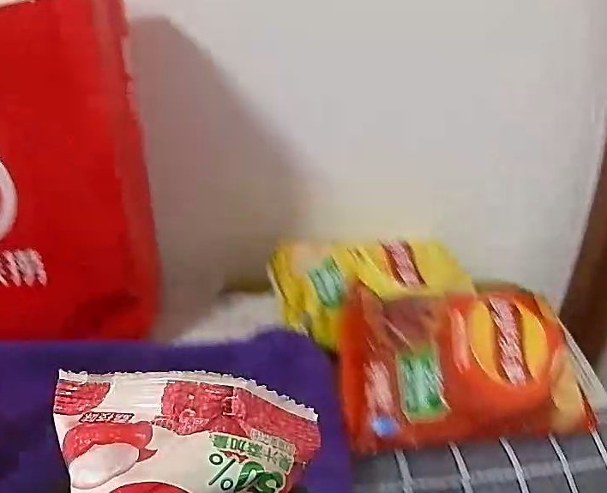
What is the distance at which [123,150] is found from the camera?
334 mm

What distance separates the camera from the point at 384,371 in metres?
0.33

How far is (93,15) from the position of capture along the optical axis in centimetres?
26.6

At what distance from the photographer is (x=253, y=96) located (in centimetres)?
43.2

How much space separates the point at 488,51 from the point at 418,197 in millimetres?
159

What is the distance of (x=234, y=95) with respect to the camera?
0.43 metres

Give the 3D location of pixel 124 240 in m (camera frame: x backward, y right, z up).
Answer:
(-0.341, -0.119, 0.006)

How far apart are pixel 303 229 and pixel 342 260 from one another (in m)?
0.09

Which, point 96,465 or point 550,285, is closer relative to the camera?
point 96,465

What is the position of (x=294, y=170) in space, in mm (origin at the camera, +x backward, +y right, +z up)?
(-469, -6, 68)

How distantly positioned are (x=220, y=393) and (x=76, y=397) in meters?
0.03

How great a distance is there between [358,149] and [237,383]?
1.246ft

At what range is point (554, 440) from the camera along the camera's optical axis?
0.34m

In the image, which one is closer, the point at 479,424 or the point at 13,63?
the point at 13,63

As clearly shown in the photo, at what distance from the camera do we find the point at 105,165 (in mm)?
311

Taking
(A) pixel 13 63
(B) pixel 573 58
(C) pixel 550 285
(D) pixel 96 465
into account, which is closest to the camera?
(D) pixel 96 465

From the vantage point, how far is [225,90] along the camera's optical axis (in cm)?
42.5

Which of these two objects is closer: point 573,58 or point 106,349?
point 106,349

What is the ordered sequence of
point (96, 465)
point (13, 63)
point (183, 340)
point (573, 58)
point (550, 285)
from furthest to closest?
point (550, 285) → point (573, 58) → point (183, 340) → point (13, 63) → point (96, 465)

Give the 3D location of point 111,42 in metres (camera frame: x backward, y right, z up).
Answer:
(-0.306, -0.113, 0.136)

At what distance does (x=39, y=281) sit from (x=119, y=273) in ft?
0.20

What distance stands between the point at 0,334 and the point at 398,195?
1.221 feet

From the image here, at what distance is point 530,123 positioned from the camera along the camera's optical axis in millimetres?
481
